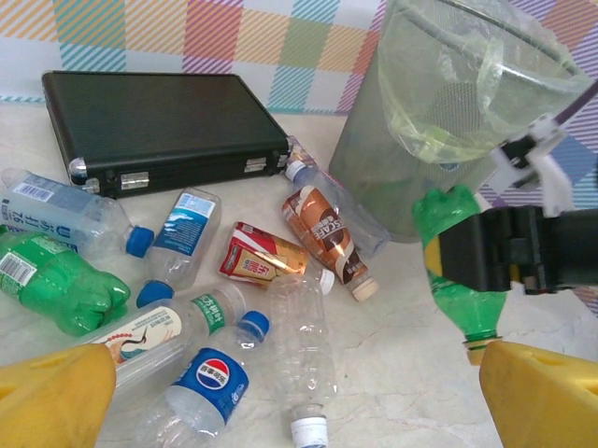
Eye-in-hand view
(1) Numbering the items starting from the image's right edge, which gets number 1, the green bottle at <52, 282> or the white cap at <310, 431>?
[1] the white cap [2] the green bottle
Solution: 1
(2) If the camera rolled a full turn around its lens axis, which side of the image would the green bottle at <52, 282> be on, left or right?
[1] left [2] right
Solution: 1
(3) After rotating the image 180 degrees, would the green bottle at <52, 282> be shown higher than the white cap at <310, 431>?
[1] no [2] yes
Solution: 1
